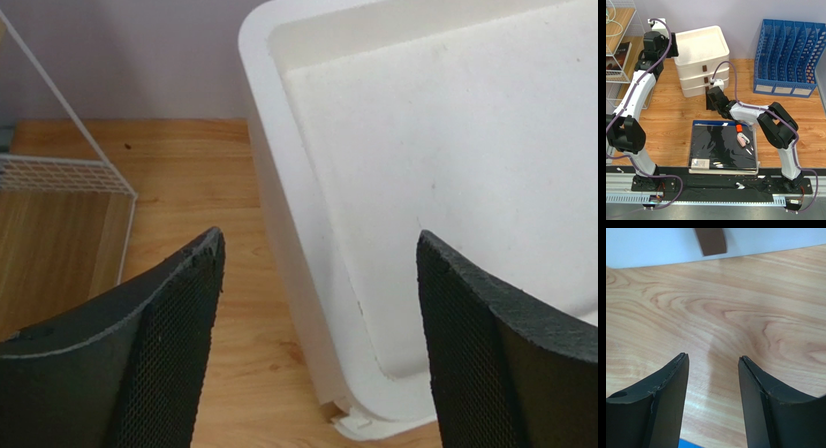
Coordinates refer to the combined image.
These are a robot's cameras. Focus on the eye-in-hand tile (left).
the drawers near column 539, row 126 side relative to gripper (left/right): right
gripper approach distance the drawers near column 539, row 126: 11.0 centimeters
